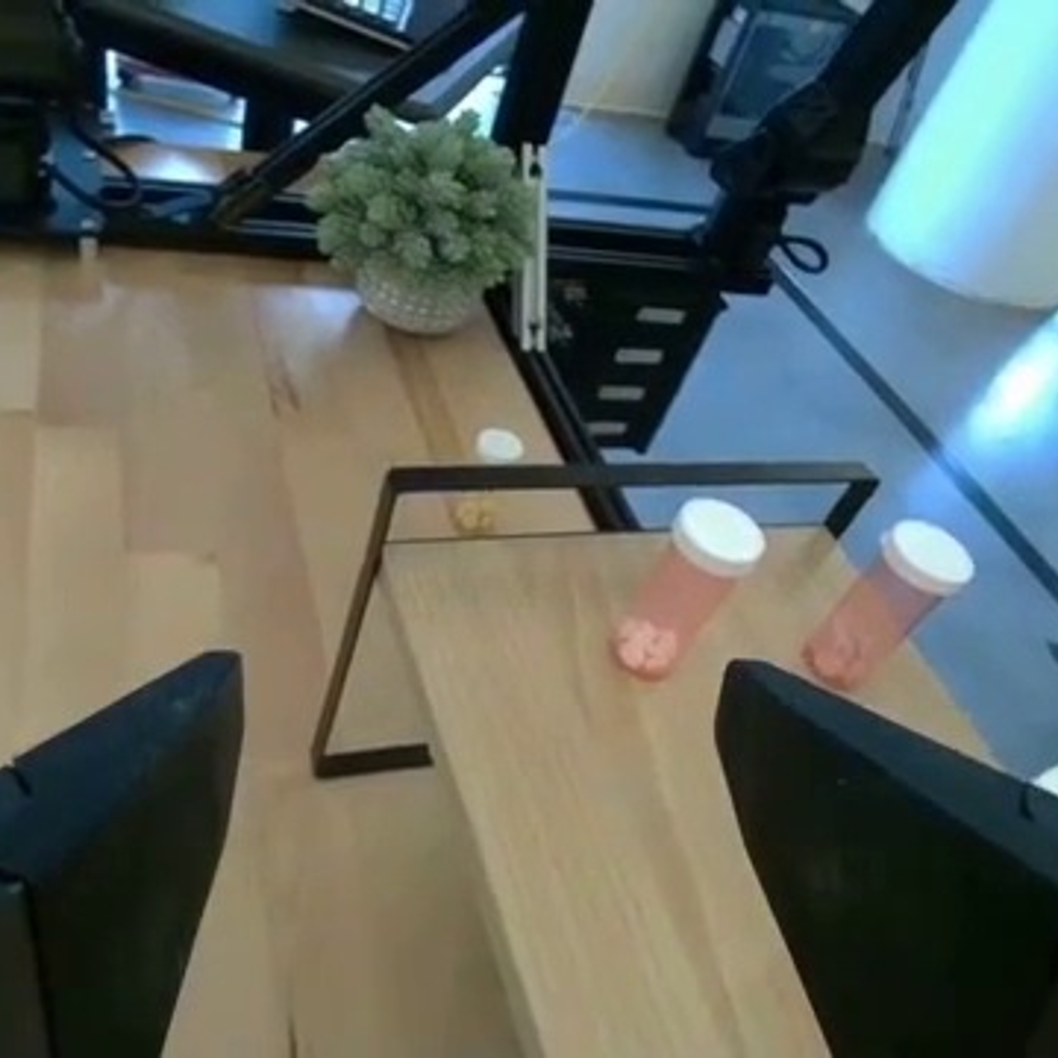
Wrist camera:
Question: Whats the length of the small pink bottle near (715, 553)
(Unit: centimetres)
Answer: ~6.7 cm

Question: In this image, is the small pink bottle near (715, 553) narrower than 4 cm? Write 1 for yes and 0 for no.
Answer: 1

